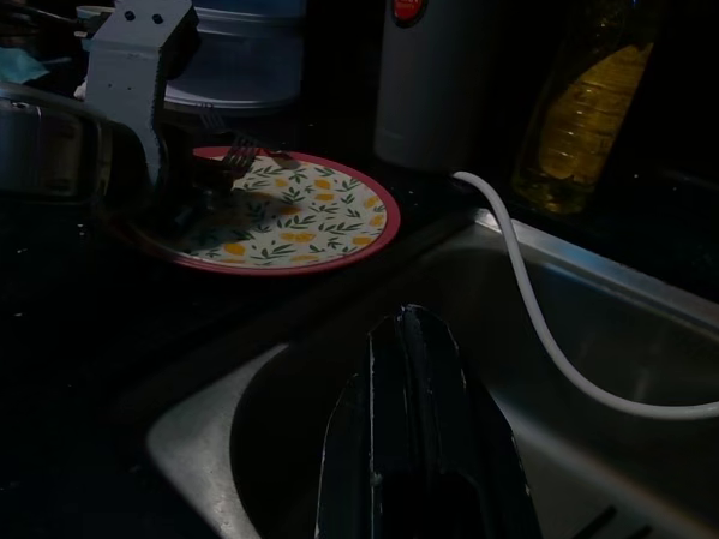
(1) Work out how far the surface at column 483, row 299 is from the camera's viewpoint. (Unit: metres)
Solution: 0.445 m.
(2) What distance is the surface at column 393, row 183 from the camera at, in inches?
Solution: 18.0 in.
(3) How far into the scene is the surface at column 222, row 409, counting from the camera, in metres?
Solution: 0.248 m.
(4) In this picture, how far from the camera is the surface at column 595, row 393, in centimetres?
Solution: 39.5 cm.
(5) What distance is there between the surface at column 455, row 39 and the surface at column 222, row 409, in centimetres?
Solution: 35.2 cm.
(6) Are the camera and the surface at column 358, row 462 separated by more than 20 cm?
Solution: No.
